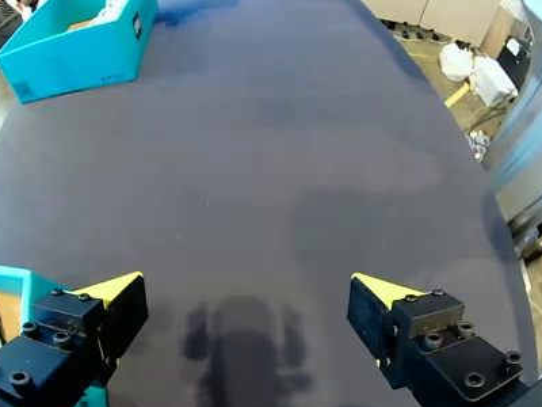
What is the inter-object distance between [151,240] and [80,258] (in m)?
0.105

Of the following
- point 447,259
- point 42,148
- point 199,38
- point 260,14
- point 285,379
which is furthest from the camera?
point 260,14

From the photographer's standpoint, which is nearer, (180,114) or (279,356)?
(279,356)

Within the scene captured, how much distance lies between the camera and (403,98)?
0.507m

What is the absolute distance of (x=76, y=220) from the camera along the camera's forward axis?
0.338 metres

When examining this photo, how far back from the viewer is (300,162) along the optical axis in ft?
1.352

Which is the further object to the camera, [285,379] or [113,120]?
[113,120]

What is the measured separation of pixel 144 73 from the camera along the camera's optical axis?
0.486m

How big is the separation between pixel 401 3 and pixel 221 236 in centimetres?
261.4

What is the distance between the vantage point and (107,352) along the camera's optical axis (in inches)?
2.93

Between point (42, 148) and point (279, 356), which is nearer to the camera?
point (279, 356)

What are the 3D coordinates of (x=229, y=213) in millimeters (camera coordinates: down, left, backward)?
(13, 53, -367)

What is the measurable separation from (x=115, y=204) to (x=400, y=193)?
1.350 ft

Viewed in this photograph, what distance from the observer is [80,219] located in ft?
1.112

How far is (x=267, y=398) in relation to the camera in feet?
0.874

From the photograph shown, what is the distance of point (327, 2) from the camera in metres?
0.705

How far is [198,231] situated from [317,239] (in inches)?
5.91

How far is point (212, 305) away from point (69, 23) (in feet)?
2.880

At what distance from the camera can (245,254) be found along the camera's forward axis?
0.344 meters

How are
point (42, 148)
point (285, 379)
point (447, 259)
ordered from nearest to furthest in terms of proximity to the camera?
point (285, 379), point (447, 259), point (42, 148)

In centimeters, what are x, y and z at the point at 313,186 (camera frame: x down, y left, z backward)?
(-2.3, -5.9, -39.5)

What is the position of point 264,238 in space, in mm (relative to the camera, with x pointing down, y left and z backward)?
(43, 7, -355)

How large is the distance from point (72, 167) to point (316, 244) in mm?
386
